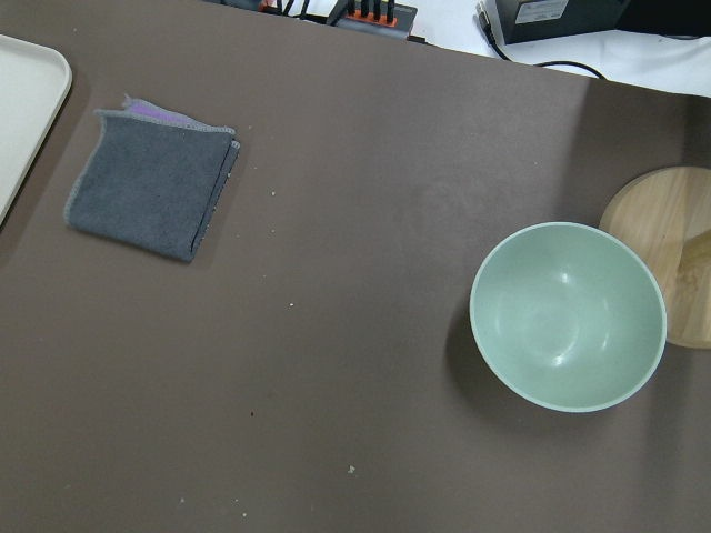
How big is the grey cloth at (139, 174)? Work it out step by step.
True size: about 12.5 cm
Edges: (89, 159), (218, 198)
Size in the image = sqrt((218 - 89)^2 + (198 - 159)^2) = 135 px
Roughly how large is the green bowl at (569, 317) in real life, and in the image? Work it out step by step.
True size: about 13.3 cm
Edges: (470, 317), (664, 317)
Size in the image = 664 - 470 = 194 px
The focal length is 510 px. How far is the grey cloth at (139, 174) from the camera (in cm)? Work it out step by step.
Distance from the camera = focal length * true size / size in the image = 510 * 12.5 / 135 = 47.2 cm
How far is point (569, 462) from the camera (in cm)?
38.9
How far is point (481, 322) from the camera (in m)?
0.380
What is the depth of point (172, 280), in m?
0.444
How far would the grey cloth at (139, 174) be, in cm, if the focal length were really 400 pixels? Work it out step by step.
Distance from the camera = focal length * true size / size in the image = 400 * 12.5 / 135 = 37.0 cm
